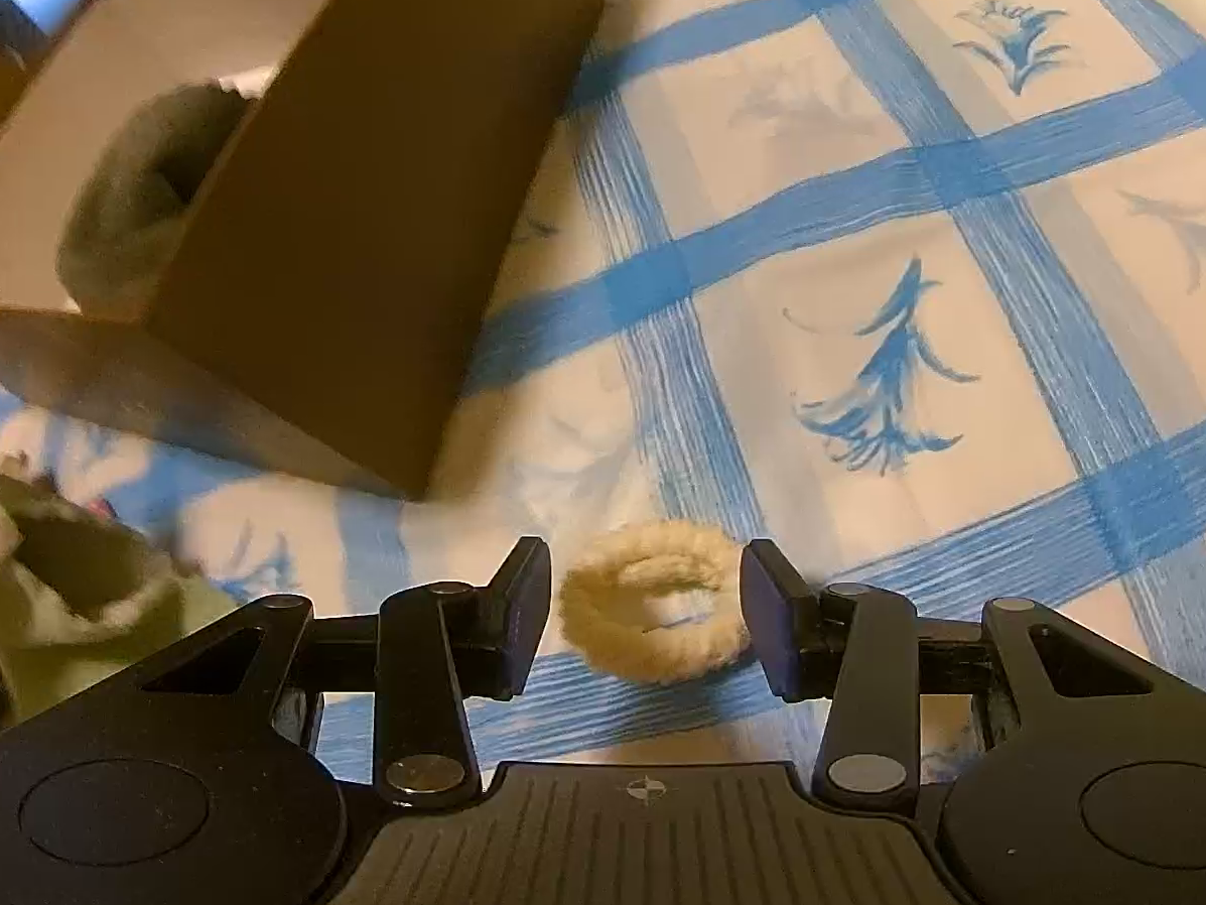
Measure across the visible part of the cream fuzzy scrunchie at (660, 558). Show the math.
Physical size ~ 3.8 cm
Opposite edges: (646, 524), (657, 683)
Size in pixels = sqrt((657 - 646)**2 + (683 - 524)**2) = 159 px
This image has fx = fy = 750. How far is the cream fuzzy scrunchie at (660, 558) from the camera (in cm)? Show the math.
Distance = focal length * physical size / size in pixels = 750 * 3.8 / 159 = 17.9 cm
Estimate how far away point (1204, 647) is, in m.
0.136
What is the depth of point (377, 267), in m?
0.197
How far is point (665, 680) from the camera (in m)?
0.168
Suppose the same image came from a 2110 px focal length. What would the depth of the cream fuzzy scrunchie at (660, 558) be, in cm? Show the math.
Distance = focal length * physical size / size in pixels = 2110 * 3.8 / 159 = 50.4 cm
